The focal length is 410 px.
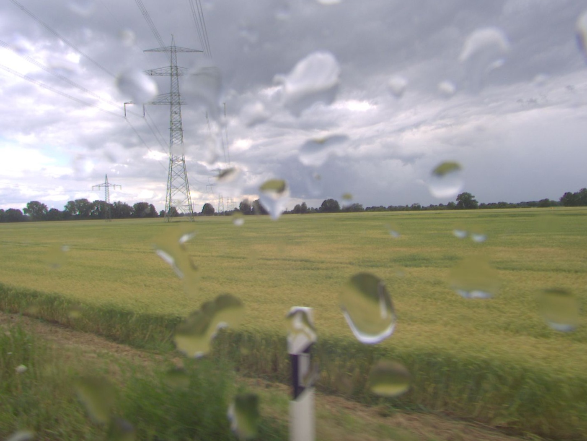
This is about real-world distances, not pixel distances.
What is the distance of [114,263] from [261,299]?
12.6m

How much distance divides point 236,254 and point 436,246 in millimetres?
13526

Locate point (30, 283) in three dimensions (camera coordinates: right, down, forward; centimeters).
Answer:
(-859, 196, 1308)

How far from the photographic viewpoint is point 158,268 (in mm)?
17907

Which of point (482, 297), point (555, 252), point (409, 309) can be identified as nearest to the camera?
point (409, 309)

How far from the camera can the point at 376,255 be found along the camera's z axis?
73.4 feet

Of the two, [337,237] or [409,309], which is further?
[337,237]

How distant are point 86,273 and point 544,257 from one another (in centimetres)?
2125

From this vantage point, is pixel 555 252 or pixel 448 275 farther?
pixel 555 252

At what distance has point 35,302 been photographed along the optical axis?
35.0 feet

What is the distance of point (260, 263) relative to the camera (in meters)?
20.1

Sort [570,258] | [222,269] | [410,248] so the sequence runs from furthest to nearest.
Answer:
[410,248] → [570,258] → [222,269]

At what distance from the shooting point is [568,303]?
981 cm

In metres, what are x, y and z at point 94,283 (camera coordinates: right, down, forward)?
(-6.63, 2.00, 13.43)

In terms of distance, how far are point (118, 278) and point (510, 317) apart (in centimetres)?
1261

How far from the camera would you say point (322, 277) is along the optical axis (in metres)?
14.4

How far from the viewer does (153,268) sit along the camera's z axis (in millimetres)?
17932

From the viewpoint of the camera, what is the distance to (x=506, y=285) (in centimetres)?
1239

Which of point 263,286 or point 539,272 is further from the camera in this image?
point 539,272

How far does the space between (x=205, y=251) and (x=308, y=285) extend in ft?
51.6

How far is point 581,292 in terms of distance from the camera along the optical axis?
1110 cm

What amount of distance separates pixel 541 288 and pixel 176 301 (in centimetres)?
1005

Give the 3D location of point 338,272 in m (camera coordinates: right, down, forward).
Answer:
(1.81, 2.00, 16.58)
